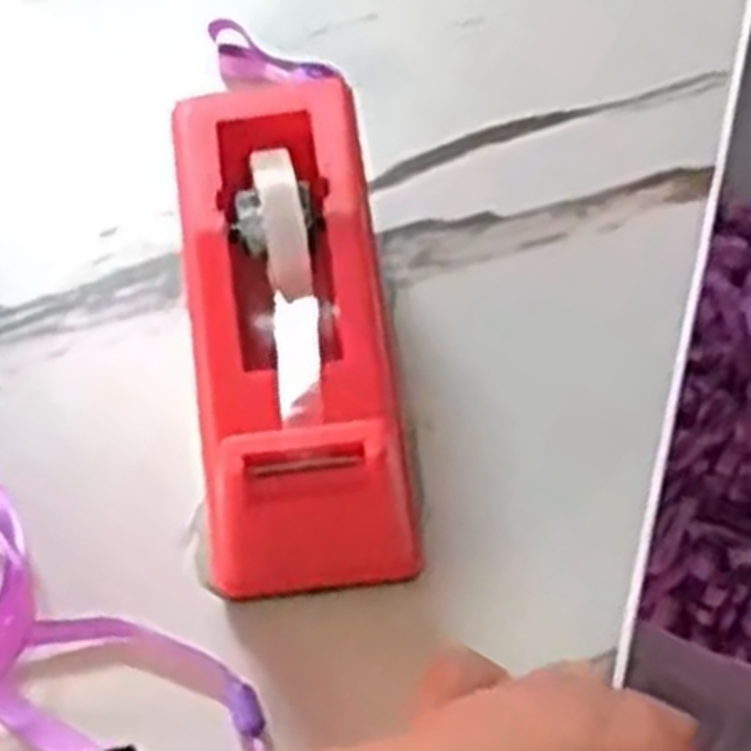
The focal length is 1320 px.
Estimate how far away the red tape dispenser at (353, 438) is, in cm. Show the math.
Edges: (257, 88), (317, 591)
True size: about 15.6 cm
Size in pixels = sqrt((317 - 257)^2 + (591 - 88)^2) = 507 px
Depth = focal length * true size / size in pixels = 1320 * 15.6 / 507 = 40.6 cm
